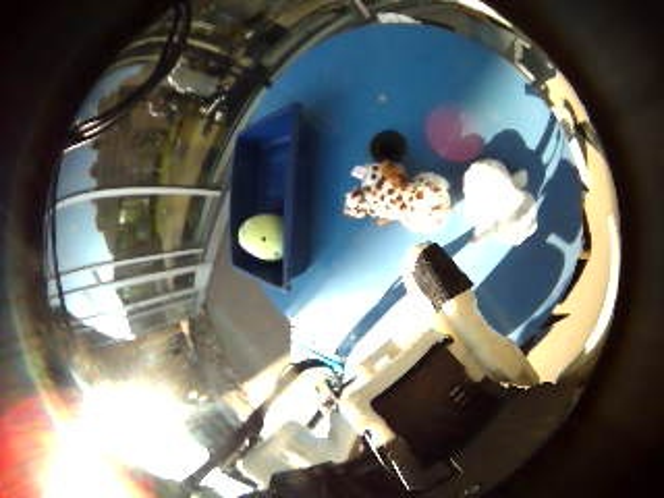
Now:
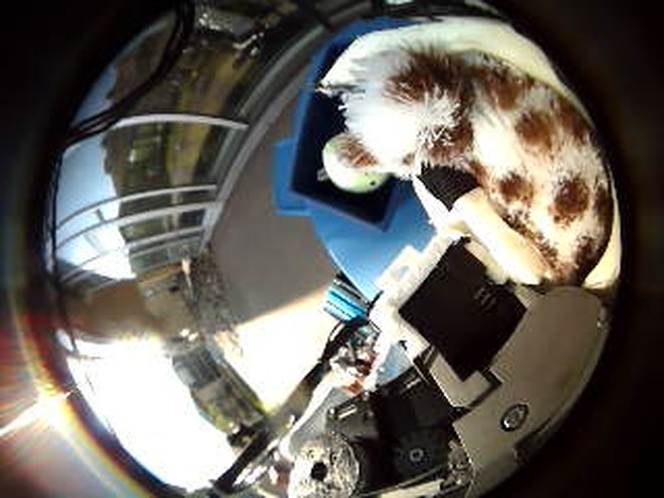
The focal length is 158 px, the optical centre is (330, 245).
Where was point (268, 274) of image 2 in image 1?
[262, 329]
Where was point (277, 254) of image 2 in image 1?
[265, 308]
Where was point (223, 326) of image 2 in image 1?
[230, 386]
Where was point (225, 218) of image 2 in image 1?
[214, 279]
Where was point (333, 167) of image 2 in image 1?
[245, 247]
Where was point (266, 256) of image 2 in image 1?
[257, 311]
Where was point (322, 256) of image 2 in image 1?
hidden
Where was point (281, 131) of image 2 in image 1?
hidden
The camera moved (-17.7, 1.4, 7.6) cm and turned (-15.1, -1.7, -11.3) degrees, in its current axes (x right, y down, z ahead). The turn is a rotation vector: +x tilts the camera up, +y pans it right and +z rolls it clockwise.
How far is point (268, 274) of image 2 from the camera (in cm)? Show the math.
Same point in image 1: (262, 329)
Lens distortion: too large to triangulate
Depth by eye ~ 199.8 cm
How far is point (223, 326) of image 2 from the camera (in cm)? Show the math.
Same point in image 1: (230, 386)
Lens distortion: too large to triangulate
Depth by eye ~ 391.1 cm
